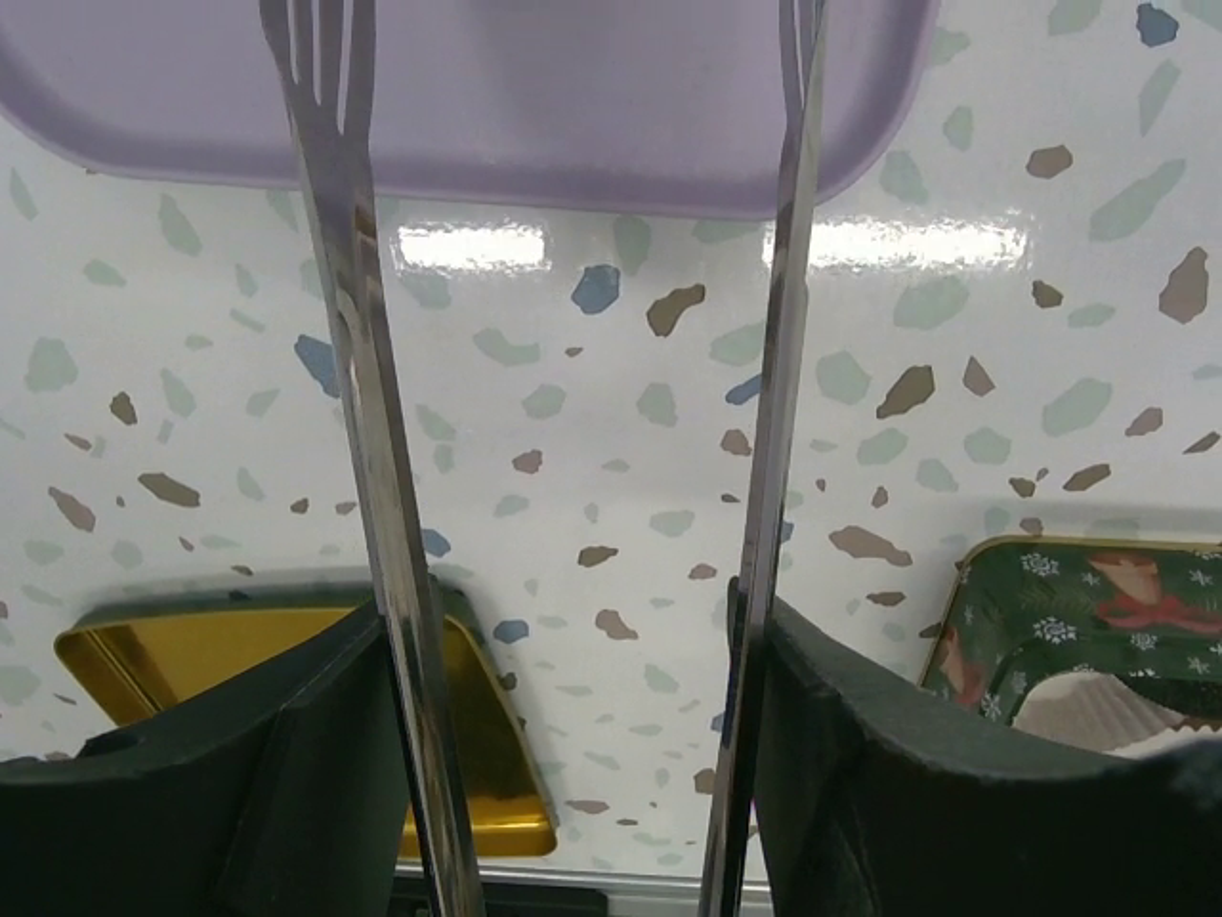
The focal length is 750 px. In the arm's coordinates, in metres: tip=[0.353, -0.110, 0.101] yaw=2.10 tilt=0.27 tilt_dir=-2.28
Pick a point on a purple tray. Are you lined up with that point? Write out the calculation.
Purple tray: at (631, 106)
Spot straight below the gripper: (619, 379)
Offset right in the image ≈ 0.003 m
Offset up in the image ≈ 0.076 m
Image right, in the arm's axes = (cos(yaw), sin(yaw)) = (cos(2.10), sin(2.10)) = (-0.505, 0.863)
Image up, in the arm's axes = (-sin(yaw), cos(yaw)) = (-0.863, -0.505)
Move = offset right × image right + offset up × image up = 0.003 × (-0.505, 0.863) + 0.076 × (-0.863, -0.505) = (-0.067, -0.036) m
Goal = tip + move = (0.353, -0.110) + (-0.067, -0.036) = (0.286, -0.146) m
Length of the move = √((-0.067)² + (-0.036)²) = 0.076 m
Lined up (within 0.02 m)? 0.076 ≥ 0.02, so no
